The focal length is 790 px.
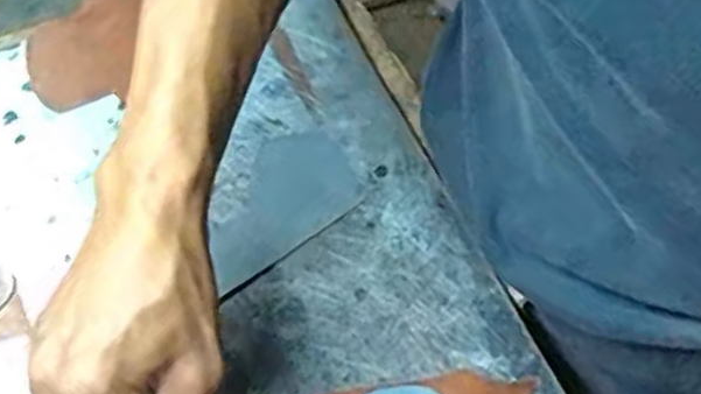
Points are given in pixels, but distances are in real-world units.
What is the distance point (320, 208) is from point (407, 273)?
0.062m

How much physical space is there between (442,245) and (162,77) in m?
0.181

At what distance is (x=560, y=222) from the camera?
35.2cm

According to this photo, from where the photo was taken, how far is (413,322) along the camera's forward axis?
416mm

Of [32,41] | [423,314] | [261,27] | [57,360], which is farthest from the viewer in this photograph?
[32,41]

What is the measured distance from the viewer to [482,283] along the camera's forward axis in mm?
424

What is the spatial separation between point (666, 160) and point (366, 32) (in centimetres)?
31.0

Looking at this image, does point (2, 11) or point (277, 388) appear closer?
point (277, 388)

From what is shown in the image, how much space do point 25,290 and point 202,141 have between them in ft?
0.550

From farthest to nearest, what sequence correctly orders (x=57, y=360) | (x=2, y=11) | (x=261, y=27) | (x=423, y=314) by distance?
(x=2, y=11) > (x=423, y=314) > (x=261, y=27) > (x=57, y=360)

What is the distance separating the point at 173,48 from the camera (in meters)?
0.345

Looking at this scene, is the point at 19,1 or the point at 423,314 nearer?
the point at 423,314

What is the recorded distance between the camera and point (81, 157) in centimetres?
47.6

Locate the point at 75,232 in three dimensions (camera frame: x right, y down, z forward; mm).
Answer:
(-160, 21, 449)

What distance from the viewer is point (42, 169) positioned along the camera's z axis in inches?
18.55

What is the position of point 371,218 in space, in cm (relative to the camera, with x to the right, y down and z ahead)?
(1.0, 1.1, 45.0)

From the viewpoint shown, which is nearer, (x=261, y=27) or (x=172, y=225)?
(x=172, y=225)

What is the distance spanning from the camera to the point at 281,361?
407 mm

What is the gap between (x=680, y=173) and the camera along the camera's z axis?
25.8 cm

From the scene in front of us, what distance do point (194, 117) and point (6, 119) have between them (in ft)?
0.740

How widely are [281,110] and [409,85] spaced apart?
83mm

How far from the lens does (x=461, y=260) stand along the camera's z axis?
43.2cm

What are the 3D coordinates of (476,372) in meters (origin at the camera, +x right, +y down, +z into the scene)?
(0.059, 0.083, 0.399)
